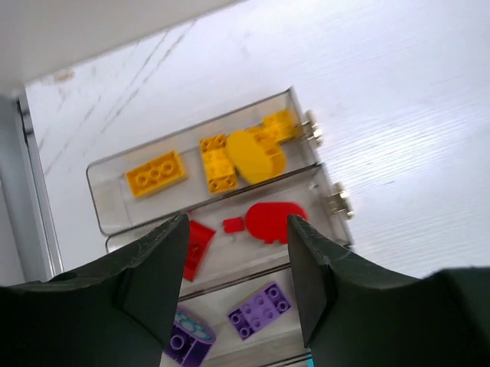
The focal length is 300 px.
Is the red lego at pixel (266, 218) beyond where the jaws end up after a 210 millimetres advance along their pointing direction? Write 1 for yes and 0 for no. 0
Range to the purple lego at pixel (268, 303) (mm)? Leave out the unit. 308
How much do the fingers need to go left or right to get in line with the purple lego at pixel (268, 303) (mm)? right by 28
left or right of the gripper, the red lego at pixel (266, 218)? right
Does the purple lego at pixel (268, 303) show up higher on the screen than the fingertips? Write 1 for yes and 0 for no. 0
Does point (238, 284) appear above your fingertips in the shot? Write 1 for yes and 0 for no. 0
